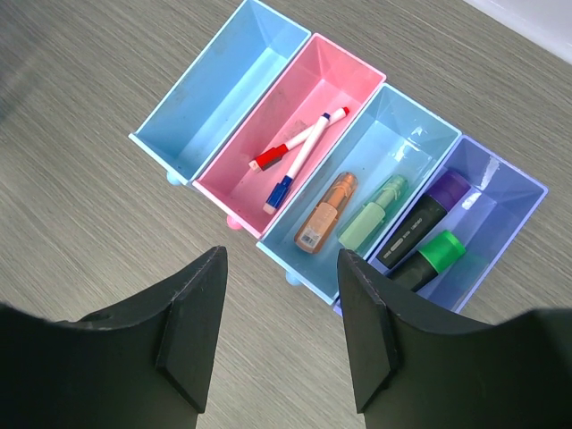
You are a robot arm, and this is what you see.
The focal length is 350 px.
Prompt: Estimate depth: the pink bin at (324, 79). A rough figure will do. Spell it out.
Response: thirty-six centimetres

Prompt: What about the light blue bin at (396, 138), within 47 centimetres of the jaw tips? Answer yes or no.
Response: yes

Prompt: Give the horizontal offset in the image from the fingertips to the green-capped highlighter at (356, 234). A rough figure will do. Spell it out.
Response: seven centimetres to the right

Prompt: gripper to the pink bin at (324, 79): go left or go right?
Response: right

Prompt: How much farther forward along the gripper's axis is the green-capped highlighter at (356, 234) than the fingertips? A rough figure will do. Spell it out.
Response: eleven centimetres

